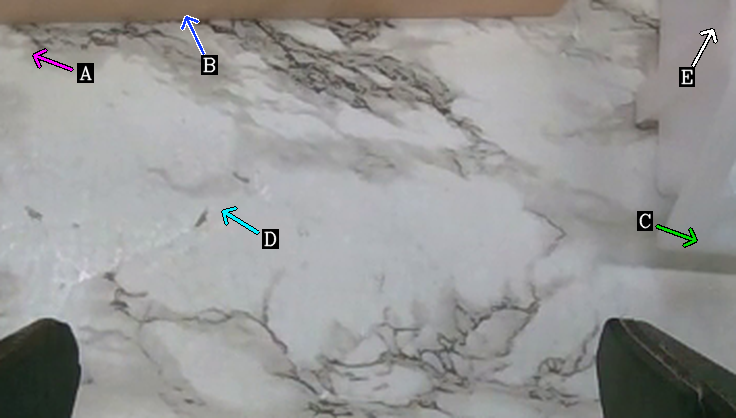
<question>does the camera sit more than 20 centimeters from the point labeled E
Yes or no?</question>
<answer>yes</answer>
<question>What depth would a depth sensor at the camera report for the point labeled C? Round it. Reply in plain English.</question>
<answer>About 30 centimeters from the camera.</answer>
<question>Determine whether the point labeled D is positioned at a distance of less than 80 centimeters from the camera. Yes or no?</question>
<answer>yes</answer>
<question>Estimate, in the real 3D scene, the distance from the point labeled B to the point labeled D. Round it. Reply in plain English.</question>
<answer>The distance is about 7 centimeters.</answer>
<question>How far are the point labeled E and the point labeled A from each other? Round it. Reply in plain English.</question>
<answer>They're about 23 centimeters apart.</answer>
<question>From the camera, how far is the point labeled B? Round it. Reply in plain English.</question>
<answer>Depth: 32 centimeters.</answer>
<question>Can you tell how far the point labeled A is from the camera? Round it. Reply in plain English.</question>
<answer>Its depth is about 31 centimeters.</answer>
